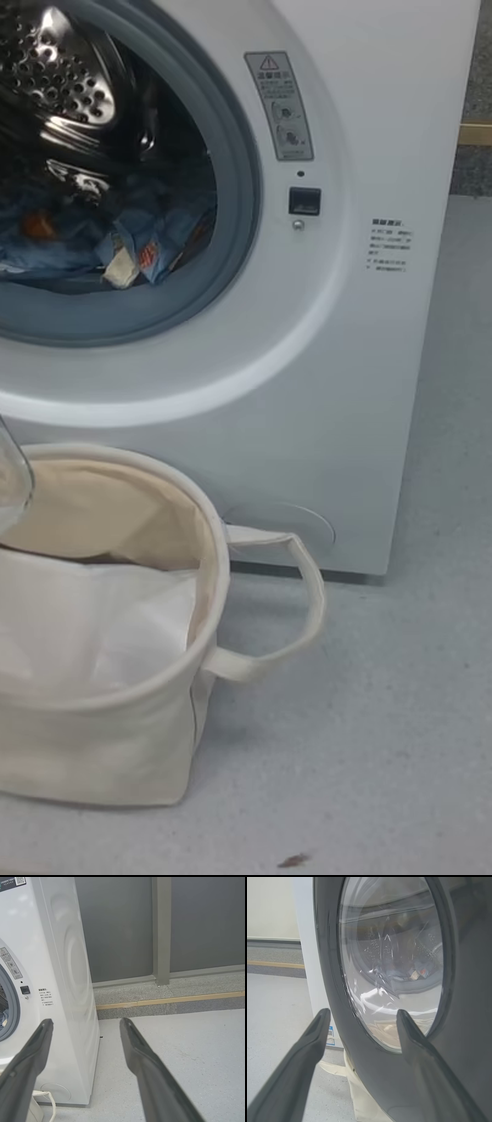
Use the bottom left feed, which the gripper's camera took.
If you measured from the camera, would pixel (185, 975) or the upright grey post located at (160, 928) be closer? the upright grey post located at (160, 928)
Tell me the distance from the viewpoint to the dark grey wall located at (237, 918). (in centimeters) about 117.9 cm
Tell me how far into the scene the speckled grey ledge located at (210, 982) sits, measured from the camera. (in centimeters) about 125.3 cm
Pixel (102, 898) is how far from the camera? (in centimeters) about 105.3 cm
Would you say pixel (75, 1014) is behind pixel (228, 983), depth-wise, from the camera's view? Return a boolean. false
